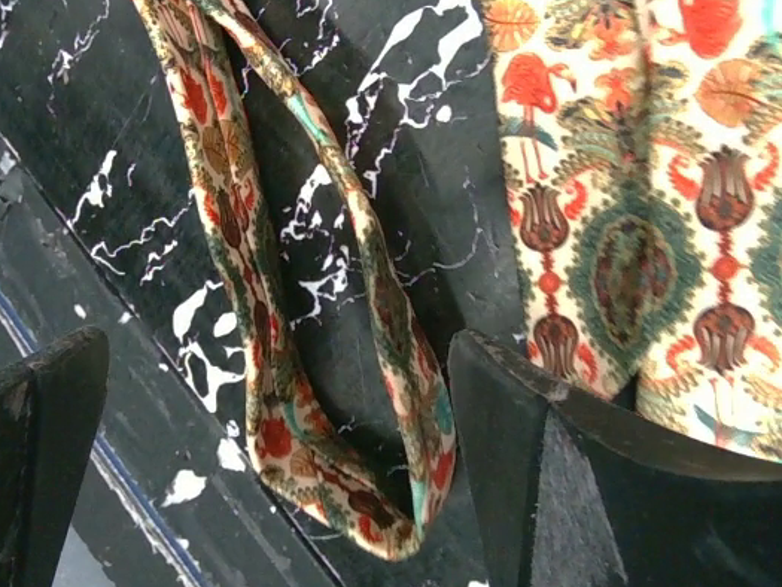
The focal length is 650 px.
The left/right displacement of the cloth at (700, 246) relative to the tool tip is 9.6 cm right.
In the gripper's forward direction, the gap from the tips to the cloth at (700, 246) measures 1.2 cm.
